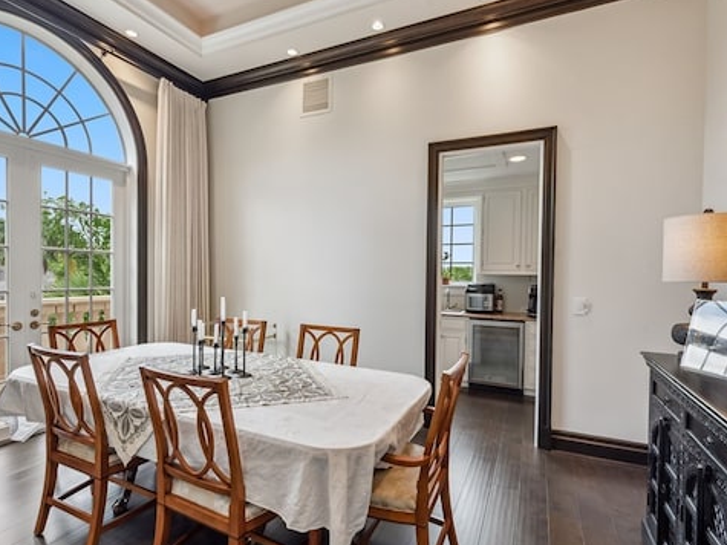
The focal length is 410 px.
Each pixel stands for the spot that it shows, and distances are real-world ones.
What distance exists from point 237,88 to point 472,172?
2813mm

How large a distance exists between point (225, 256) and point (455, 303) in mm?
2994

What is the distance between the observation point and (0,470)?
8.36ft

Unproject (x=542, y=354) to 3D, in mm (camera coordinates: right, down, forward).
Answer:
(1318, 607, 3171)

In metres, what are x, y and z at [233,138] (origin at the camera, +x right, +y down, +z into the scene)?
(-1.42, -1.45, 4.34)

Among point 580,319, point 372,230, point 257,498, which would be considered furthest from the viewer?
point 372,230

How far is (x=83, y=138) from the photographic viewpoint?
3.50m

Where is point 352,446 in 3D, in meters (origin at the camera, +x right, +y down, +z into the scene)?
(-0.04, 0.59, 1.40)

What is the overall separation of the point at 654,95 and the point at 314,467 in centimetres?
319

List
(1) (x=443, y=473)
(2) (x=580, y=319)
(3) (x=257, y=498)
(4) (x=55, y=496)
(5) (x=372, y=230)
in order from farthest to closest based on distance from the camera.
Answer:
(5) (x=372, y=230) → (2) (x=580, y=319) → (4) (x=55, y=496) → (1) (x=443, y=473) → (3) (x=257, y=498)

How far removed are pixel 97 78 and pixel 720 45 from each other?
182 inches

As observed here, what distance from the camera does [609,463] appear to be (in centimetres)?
302

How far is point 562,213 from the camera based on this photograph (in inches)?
123

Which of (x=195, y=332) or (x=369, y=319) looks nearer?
(x=195, y=332)

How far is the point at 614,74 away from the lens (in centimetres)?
299

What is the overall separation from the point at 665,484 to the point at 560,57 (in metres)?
2.79

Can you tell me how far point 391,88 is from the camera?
3629 mm

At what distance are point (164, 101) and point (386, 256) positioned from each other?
265 cm

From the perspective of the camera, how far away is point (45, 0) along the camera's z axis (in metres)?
2.90

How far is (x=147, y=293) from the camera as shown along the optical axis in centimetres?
394

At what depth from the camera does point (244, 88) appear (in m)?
4.26

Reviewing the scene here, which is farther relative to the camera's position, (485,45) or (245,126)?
(245,126)

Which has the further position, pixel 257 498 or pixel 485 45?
pixel 485 45
